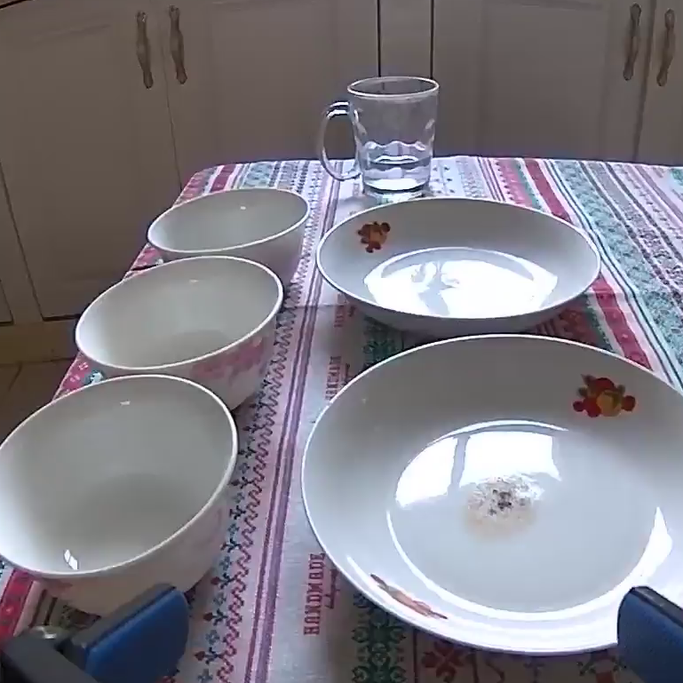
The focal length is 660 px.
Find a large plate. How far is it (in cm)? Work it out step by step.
Position in the image: (443, 268)
Opposite edges: (318, 267), (599, 267)
Span in the image = 599 - 318 = 281 px
Real span ~ 17.7 cm
Distance = focal length * real span / span in the image = 660 * 17.7 / 281 = 41.6 cm
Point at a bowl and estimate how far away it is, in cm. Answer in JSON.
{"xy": [492, 488], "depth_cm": 28.8}
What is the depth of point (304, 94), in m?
1.01
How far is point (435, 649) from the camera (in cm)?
23.5
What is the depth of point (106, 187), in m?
1.09
